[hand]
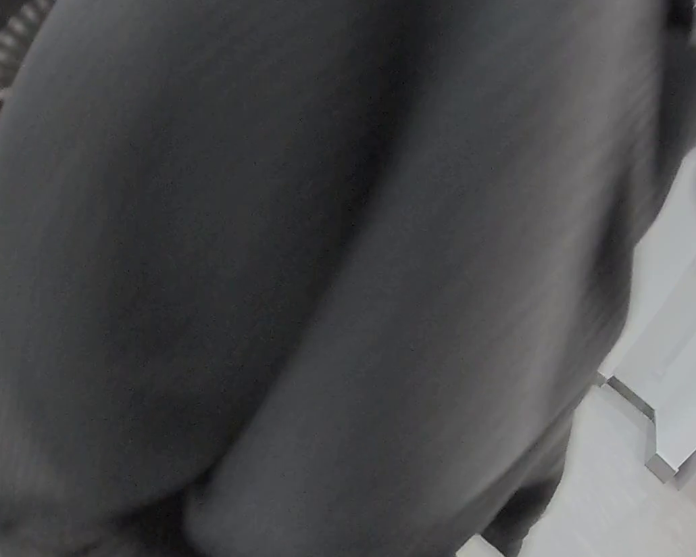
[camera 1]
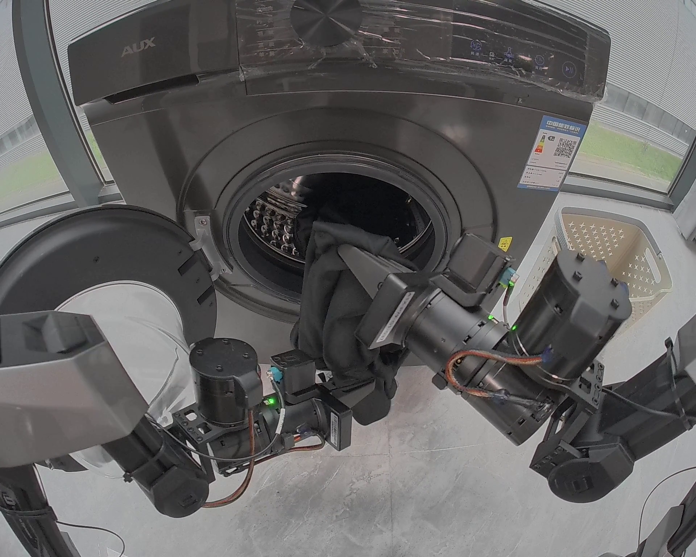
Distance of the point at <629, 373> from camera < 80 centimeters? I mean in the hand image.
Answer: No
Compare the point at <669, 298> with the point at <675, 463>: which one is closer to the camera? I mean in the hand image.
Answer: The point at <675, 463>
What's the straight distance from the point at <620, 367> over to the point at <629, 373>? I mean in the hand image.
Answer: 8 centimeters
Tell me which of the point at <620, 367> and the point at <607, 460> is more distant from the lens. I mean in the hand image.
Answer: The point at <620, 367>
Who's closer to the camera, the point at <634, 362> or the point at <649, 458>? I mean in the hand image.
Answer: The point at <649, 458>
